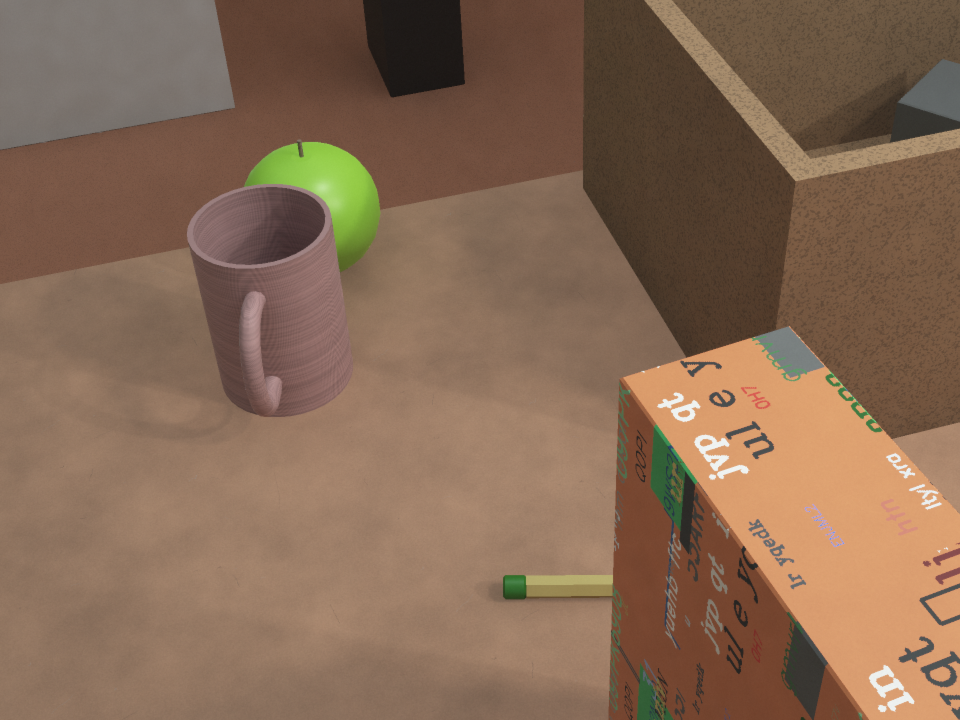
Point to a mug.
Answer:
[273, 298]

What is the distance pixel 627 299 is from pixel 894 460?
1.295 feet

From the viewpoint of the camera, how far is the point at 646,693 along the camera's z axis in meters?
0.452

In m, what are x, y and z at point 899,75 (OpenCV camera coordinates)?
(0.264, -0.179, 0.829)

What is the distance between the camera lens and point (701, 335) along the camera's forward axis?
0.678 m

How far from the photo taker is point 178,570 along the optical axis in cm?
61.4

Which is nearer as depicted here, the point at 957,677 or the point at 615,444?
the point at 957,677

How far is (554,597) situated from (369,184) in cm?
27.9

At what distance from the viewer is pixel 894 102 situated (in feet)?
2.762

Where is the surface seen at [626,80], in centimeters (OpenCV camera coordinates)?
(7.9, -15.0, 70.7)

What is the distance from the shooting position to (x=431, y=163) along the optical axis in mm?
2459

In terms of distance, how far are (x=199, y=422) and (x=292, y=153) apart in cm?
16.3

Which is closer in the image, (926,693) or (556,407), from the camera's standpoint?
(926,693)

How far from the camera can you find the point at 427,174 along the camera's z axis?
7.978 feet

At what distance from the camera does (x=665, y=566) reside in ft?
1.306

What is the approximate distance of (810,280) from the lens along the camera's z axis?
570 millimetres

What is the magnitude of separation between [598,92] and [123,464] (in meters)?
0.337

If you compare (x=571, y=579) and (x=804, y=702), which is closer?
(x=804, y=702)
